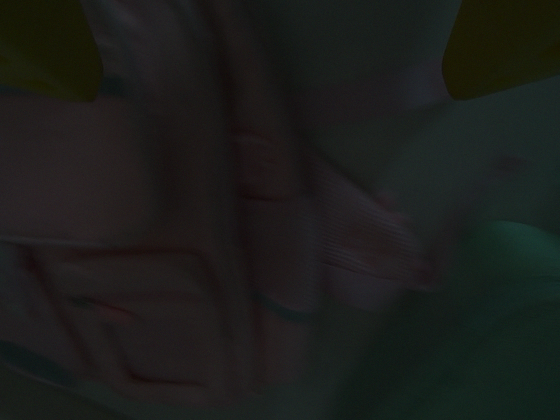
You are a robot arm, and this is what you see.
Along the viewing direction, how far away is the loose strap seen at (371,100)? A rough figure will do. about 228 millimeters
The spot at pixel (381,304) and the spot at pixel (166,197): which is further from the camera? the spot at pixel (381,304)
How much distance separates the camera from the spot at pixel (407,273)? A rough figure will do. about 238 millimeters
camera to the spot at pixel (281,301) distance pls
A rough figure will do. about 257 millimeters
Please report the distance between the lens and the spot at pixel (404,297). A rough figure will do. about 264 millimeters
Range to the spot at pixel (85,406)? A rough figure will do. about 474 millimeters
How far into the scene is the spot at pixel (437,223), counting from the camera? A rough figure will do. about 244 millimeters
